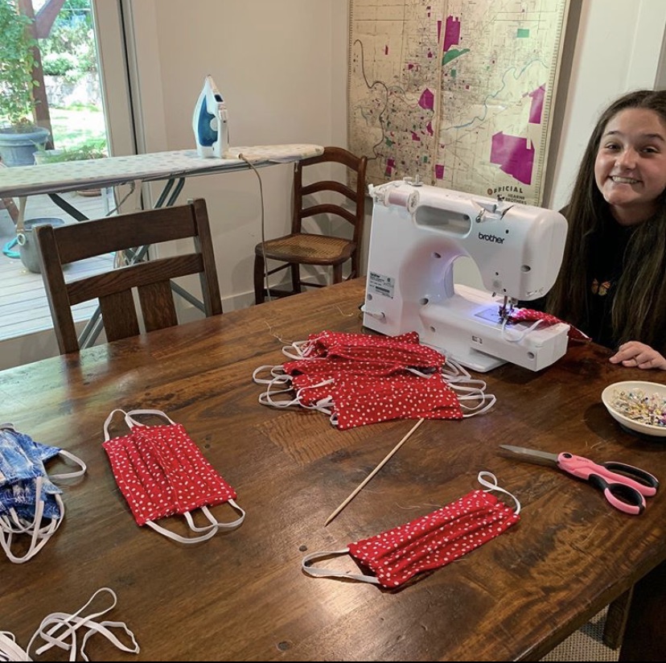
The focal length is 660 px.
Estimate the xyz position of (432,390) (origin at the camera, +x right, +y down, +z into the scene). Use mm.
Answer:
(188, 112, 1249)

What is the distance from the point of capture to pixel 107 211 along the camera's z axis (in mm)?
2891

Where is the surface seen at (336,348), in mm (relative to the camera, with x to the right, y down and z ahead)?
(8, 36, 1366)

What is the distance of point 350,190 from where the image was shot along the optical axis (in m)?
3.26

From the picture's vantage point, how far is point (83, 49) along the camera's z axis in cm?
265

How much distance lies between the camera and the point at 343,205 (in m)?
3.58

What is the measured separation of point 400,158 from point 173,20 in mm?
1164

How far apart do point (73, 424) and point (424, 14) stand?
2.42 metres

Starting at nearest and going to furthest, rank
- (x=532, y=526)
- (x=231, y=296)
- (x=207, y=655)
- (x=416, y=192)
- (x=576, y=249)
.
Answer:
(x=207, y=655) → (x=532, y=526) → (x=416, y=192) → (x=576, y=249) → (x=231, y=296)

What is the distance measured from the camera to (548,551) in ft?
2.89

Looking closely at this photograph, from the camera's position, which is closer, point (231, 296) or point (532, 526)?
point (532, 526)

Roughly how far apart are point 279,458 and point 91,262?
7.25 feet

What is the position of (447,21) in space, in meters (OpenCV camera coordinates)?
(0.47, -1.28, 2.73)

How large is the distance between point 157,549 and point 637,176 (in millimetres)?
1298

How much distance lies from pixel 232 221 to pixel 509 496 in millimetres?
2512

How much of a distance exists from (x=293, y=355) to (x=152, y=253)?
73.0 inches

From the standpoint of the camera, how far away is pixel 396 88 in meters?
3.06

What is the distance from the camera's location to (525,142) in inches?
99.7

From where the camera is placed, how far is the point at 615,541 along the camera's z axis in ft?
2.95

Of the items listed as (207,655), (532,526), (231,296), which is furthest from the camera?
(231,296)

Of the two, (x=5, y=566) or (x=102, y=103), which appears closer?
(x=5, y=566)

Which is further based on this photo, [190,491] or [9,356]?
[9,356]

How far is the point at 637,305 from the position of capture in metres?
1.52
